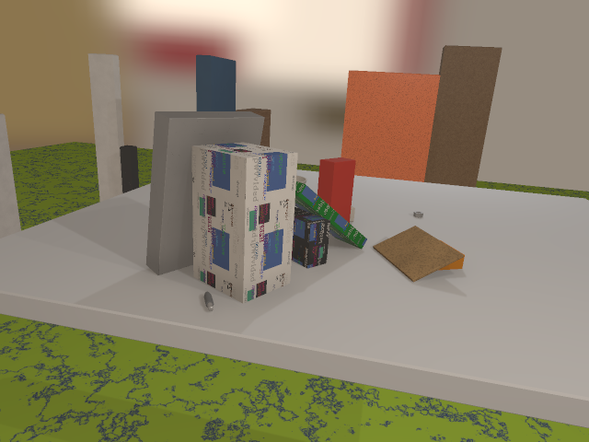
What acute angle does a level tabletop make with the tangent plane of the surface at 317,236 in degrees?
90
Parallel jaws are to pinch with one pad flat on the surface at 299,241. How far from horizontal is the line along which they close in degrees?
0
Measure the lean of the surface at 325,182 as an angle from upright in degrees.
0
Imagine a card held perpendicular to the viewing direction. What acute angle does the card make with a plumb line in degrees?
17
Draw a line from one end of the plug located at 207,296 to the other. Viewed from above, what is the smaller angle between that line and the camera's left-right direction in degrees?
72
